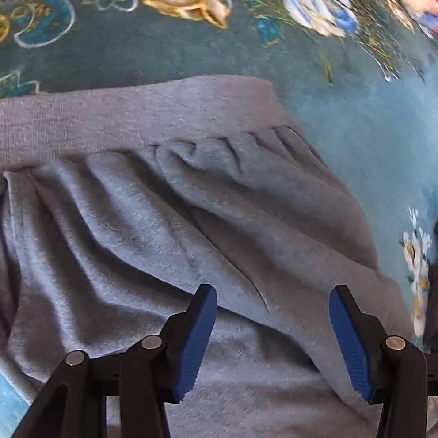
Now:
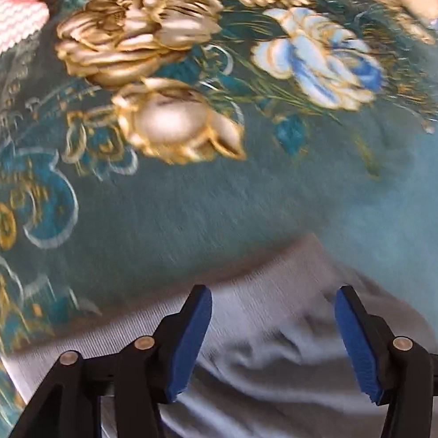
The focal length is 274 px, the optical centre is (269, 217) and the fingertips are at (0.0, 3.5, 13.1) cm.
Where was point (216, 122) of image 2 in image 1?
[209, 1]
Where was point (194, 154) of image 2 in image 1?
[184, 14]
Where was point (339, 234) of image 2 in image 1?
[292, 108]
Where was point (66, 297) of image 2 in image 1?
[30, 85]
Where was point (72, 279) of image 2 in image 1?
[42, 73]
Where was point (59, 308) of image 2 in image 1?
[17, 96]
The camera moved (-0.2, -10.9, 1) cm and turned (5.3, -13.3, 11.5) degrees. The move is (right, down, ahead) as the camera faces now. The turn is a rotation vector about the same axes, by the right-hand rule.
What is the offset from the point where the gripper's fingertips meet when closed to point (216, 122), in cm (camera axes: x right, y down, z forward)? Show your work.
Match in image 1: (209, 1)
Lens distortion: too large to triangulate
Estimated depth ≈ 24.4 cm
Right of the camera ≈ -5.0 cm
Down from the camera ≈ -9.0 cm
From the fingertips = (right, down, depth) − fingertips = (-5.0, -9.0, 24.4) − (0.0, 3.5, 13.1) = (-5.0, -12.5, 11.3) cm
Is that point where the fingertips would close? no
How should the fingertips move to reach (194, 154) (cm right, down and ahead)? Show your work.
Match in image 1: (184, 14)
Lens distortion: too large to triangulate
Estimated depth ≈ 22.8 cm
Right of the camera ≈ -6.5 cm
Down from the camera ≈ -5.5 cm
From the fingertips = (right, down, depth) − fingertips = (-6.5, -5.5, 22.8) − (0.0, 3.5, 13.1) = (-6.5, -9.0, 9.7) cm
Is that point where the fingertips would close? no
